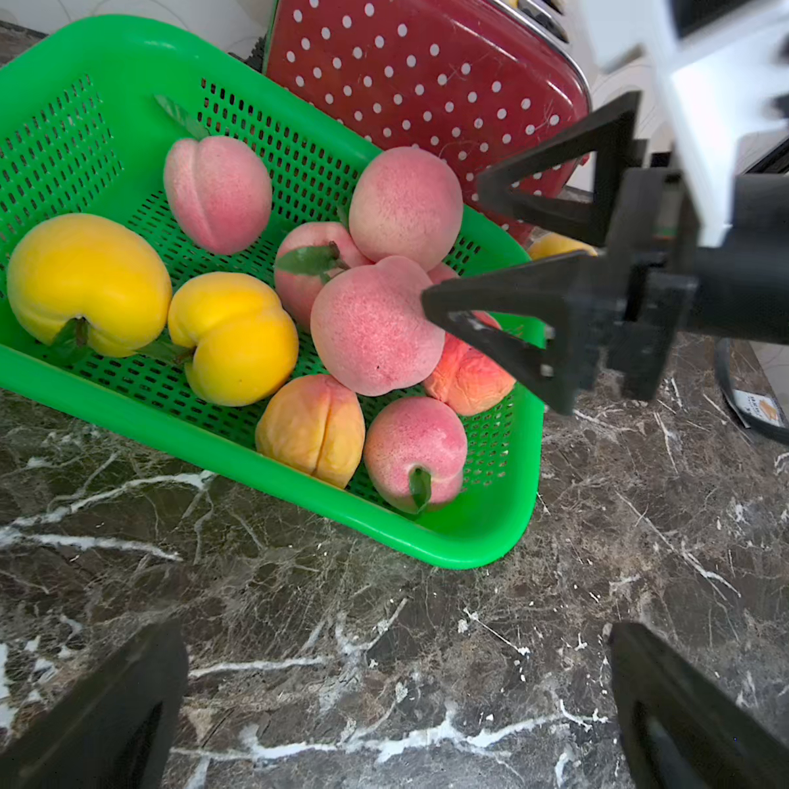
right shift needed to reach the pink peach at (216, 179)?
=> no
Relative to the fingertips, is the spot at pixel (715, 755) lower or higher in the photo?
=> lower
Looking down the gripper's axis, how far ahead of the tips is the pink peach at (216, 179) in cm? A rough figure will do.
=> 27 centimetres
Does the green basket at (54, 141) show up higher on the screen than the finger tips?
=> yes
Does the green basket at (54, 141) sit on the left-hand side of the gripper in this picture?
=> yes
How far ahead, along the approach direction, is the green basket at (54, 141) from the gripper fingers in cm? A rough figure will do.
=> 25 centimetres
